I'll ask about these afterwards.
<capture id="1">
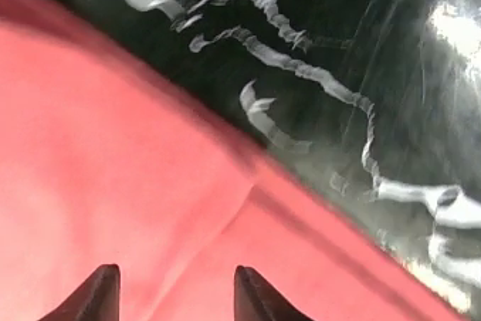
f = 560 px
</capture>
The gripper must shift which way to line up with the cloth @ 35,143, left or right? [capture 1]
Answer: left
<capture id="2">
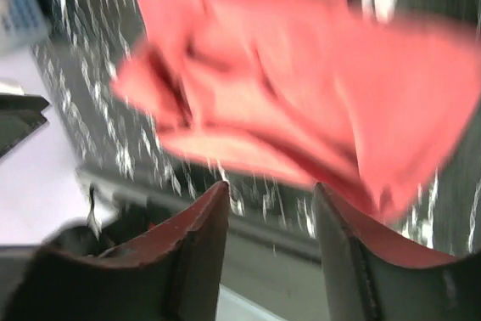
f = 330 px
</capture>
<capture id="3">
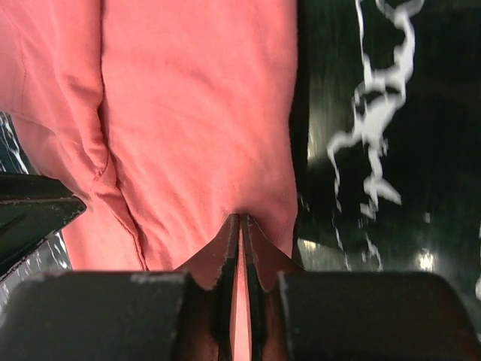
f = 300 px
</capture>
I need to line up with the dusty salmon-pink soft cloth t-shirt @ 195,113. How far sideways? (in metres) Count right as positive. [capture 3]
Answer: -0.021
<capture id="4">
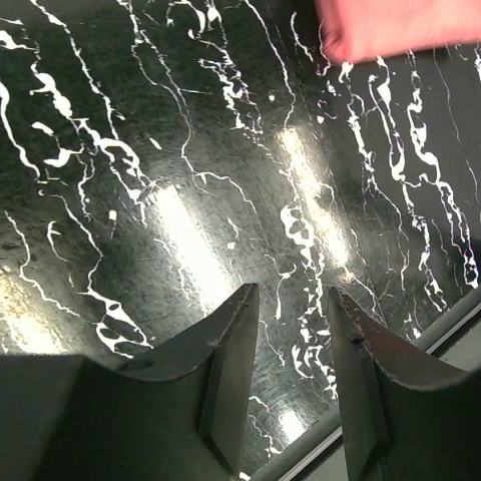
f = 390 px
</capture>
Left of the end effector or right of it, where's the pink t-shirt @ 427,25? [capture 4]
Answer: right
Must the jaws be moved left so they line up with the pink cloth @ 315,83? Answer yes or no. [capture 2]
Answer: no
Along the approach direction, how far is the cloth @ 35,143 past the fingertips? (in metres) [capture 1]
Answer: 0.063
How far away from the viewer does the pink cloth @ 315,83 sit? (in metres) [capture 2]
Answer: 0.246
